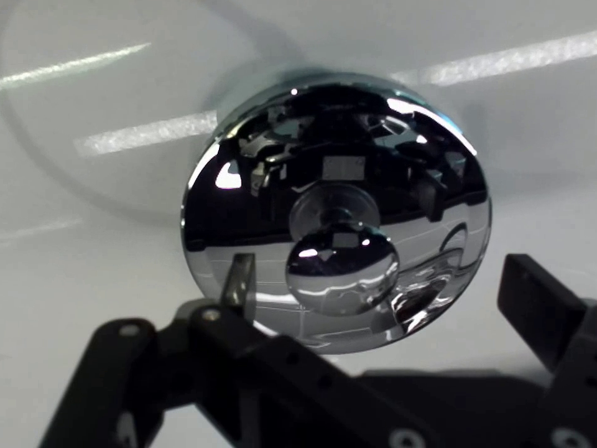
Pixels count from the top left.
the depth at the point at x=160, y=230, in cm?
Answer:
It's 20.2 cm away.
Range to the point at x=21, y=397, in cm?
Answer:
About 25.2 cm.
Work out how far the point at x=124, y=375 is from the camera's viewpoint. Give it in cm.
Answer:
9.2 cm, roughly.
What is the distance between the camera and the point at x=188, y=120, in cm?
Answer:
Close to 17.9 cm.
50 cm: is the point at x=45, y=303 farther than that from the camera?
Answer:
No
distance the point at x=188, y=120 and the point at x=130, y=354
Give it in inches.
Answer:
Roughly 4.2 in in a straight line.
